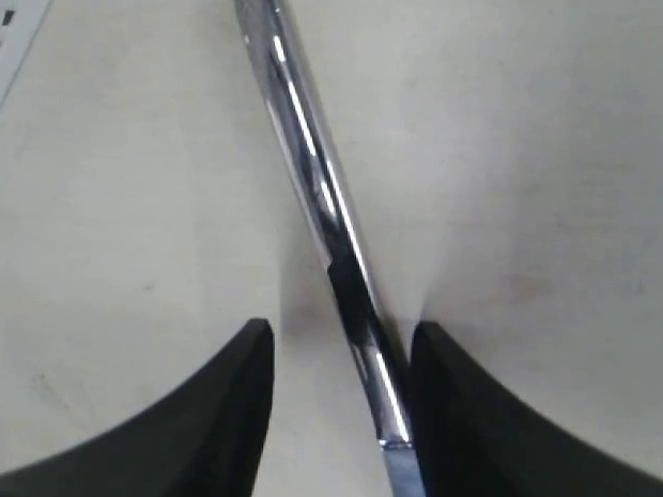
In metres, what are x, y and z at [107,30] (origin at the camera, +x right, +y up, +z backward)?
(-0.056, 0.054, -0.129)

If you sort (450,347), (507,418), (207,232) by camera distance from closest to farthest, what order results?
(507,418) → (450,347) → (207,232)

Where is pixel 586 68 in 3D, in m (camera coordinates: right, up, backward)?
(0.047, 0.033, -0.097)

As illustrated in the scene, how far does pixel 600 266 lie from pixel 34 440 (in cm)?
18.7

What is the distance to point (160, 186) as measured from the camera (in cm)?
13.8

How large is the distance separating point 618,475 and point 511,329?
5.4 centimetres

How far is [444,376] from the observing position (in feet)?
0.30

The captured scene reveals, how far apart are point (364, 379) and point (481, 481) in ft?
0.19

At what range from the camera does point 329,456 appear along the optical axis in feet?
0.47

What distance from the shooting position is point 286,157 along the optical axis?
0.12m

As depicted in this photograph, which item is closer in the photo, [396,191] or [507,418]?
[507,418]

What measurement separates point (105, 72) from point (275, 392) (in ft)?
0.31

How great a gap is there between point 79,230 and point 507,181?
0.12 meters

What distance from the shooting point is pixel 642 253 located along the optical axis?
0.10 meters

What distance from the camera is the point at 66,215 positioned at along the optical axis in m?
0.15

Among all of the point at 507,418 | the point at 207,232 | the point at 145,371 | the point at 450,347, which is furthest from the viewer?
the point at 145,371

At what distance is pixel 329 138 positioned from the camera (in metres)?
0.12

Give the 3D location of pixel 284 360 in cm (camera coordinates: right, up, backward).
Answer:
(-1.2, -2.9, -14.0)

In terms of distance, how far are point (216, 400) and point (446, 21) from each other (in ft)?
0.27

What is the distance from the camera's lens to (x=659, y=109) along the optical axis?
0.313ft

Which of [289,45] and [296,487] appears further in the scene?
[296,487]

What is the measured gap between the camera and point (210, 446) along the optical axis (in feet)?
0.22
